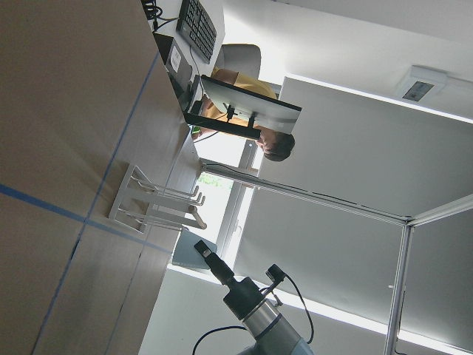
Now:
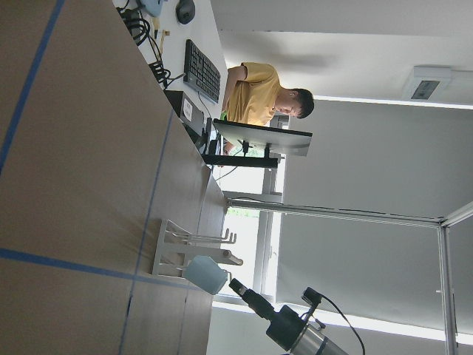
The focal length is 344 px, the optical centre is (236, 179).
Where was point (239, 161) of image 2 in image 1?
[221, 126]
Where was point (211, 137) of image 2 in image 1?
[196, 98]
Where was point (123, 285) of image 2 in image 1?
[71, 226]
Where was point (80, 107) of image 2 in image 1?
[45, 12]
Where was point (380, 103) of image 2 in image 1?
[372, 98]
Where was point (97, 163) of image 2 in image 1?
[59, 84]
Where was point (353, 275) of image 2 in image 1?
[312, 260]
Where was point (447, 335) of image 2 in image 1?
[390, 329]
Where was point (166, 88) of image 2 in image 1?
[156, 31]
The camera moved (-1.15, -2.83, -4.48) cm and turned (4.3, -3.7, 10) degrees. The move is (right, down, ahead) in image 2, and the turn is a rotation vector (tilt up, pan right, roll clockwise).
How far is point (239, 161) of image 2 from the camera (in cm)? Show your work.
Match in image 1: (221, 126)
Lens distortion: small
With the camera's turn undone = (221, 126) rotated by (-4.3, 3.7, -10) degrees = (237, 154)
Shift in y = 154 - 161 = -7 px, too small to triangulate
Estimated depth ≈ 133.9 cm
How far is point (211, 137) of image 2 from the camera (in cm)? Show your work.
Match in image 1: (196, 98)
Lens distortion: small
With the camera's turn undone = (196, 98) rotated by (-4.3, 3.7, -10) degrees = (208, 131)
Shift in y = 131 - 137 = -6 px, too small to triangulate
Estimated depth ≈ 156.8 cm
